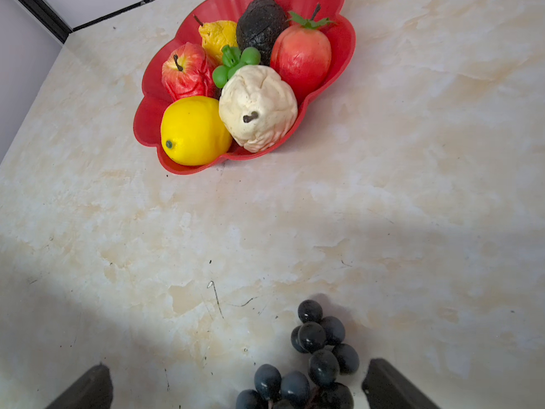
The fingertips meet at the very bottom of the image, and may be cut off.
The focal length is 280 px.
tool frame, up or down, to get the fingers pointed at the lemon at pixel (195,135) Up.
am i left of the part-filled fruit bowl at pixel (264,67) Yes.
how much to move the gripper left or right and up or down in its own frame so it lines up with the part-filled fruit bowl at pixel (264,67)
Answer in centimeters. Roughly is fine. 2 centimeters right, 9 centimeters up.
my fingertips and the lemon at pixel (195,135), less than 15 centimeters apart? No.
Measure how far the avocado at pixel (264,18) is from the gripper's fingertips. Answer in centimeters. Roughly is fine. 31 centimeters.
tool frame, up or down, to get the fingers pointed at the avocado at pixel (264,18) Up.
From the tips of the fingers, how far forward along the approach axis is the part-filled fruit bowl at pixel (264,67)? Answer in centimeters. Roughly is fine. 20 centimeters.
